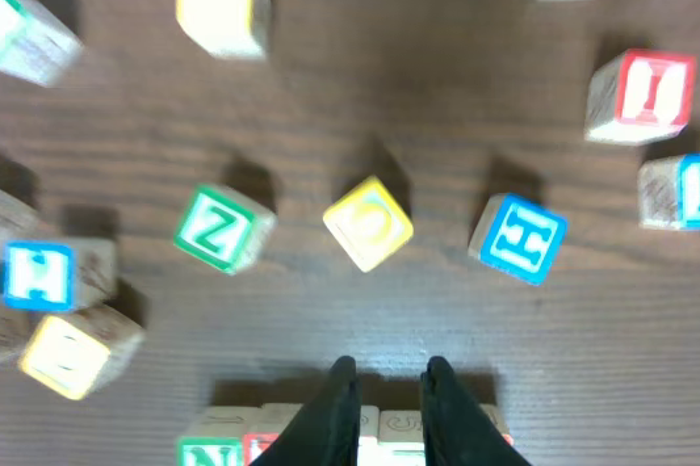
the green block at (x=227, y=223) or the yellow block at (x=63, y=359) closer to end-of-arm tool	green block
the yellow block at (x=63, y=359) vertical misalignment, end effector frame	down: 6.4 cm
